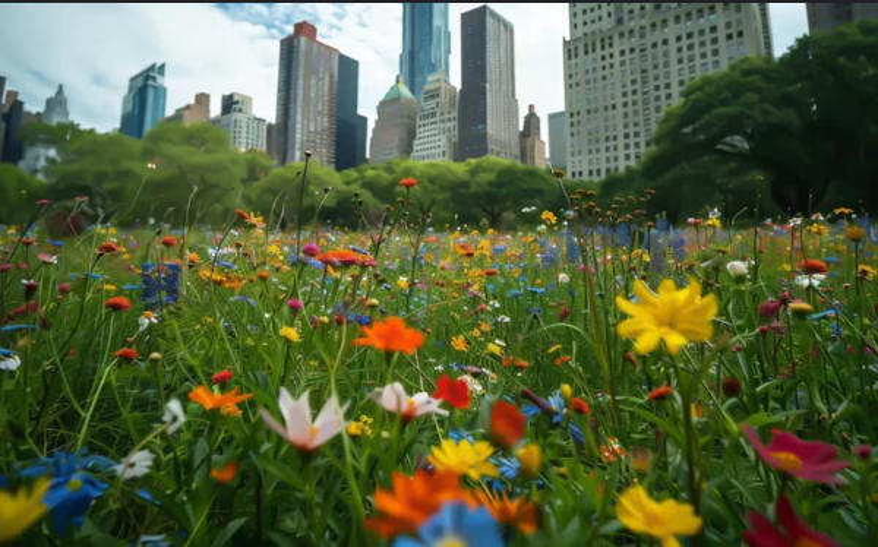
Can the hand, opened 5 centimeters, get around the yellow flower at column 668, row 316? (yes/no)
no
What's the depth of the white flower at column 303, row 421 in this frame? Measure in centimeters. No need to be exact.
37
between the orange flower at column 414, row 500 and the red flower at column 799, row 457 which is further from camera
red flower
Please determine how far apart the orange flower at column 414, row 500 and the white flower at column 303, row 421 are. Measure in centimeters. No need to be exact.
11
